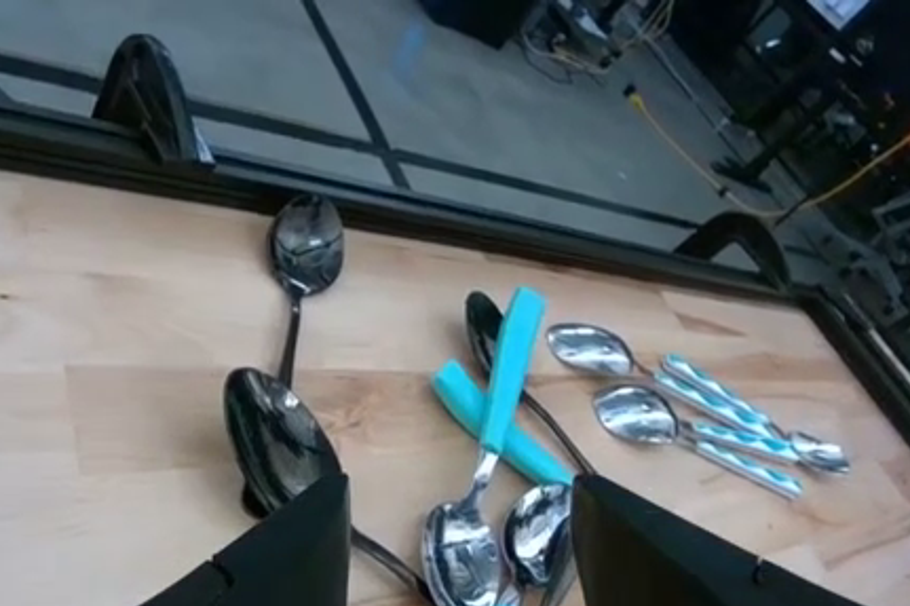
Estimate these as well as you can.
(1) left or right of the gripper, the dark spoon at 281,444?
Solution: Left
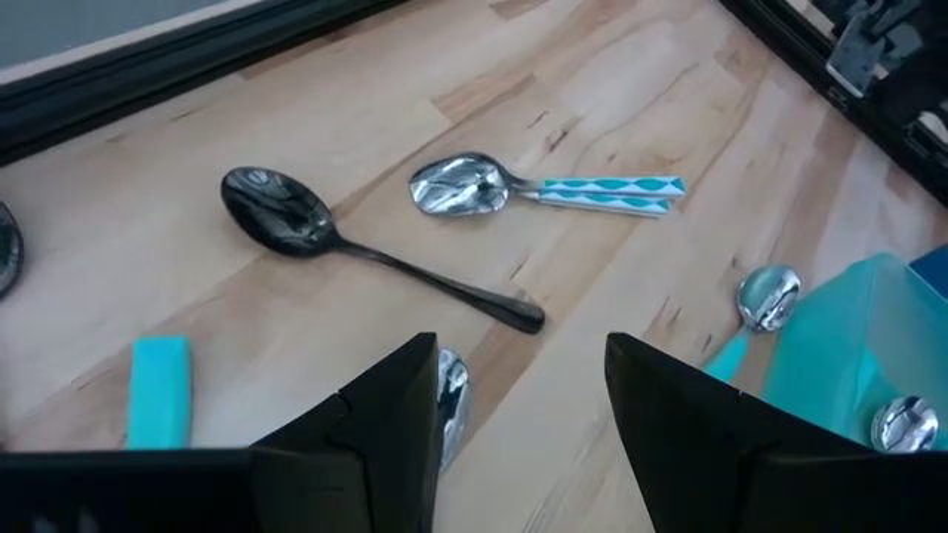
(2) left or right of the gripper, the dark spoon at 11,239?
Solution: Left
